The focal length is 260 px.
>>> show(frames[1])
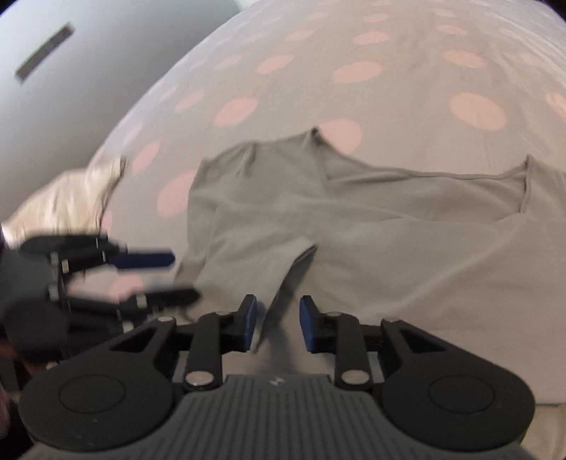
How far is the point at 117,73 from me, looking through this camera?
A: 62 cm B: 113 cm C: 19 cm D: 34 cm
B
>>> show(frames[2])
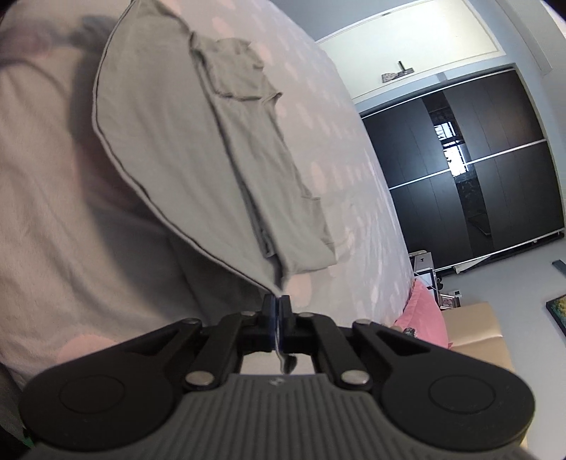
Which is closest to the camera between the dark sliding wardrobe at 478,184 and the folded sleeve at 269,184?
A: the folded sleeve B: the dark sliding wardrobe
A
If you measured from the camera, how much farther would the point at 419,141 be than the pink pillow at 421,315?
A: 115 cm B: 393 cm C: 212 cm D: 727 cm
A
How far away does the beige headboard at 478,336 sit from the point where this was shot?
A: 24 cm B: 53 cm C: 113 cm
C
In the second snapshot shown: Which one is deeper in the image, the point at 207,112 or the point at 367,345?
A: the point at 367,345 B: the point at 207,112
B
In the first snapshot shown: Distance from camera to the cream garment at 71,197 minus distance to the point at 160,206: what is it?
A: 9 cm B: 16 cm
A
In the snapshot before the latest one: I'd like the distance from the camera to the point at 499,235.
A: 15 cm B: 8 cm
A
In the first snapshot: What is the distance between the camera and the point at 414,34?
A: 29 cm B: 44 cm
A
